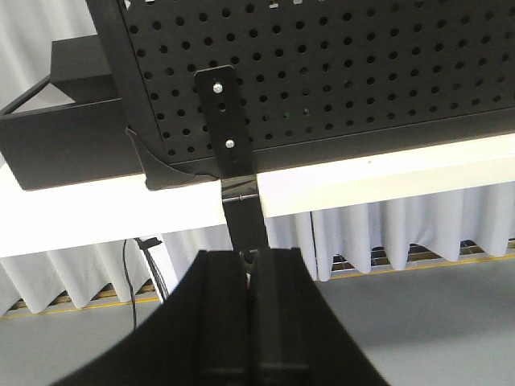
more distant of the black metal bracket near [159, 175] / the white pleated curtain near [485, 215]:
white pleated curtain
